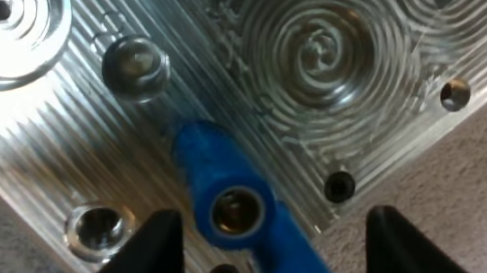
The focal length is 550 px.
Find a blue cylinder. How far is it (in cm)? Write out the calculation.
Location: (233, 198)
Endpoints: (191, 195), (257, 173)
Size in pixels = √((257 − 191)² + (195 − 173)²) = 70 px
Real size ≈ 1.5 cm
Distance = focal length × real size / size in pixels = 550 × 1.5 / 70 = 11.8 cm
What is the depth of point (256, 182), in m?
0.116
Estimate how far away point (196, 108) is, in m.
0.156
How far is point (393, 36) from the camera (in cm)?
16.6
